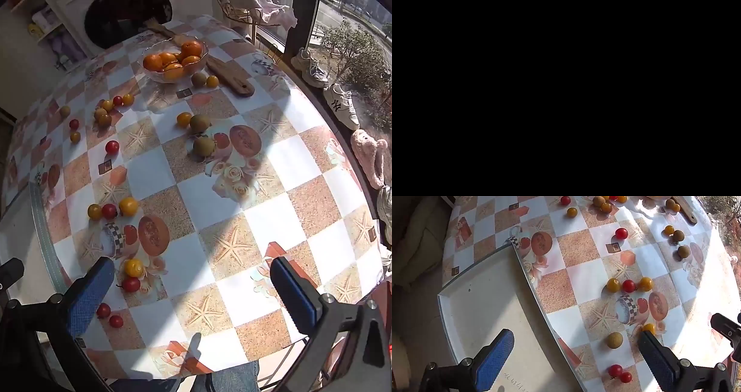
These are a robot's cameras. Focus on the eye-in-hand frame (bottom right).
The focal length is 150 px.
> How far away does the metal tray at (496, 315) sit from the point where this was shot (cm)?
24.2
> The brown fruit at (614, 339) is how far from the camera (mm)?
212
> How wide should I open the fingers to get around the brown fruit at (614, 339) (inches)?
1.1
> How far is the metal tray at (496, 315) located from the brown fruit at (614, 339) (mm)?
207
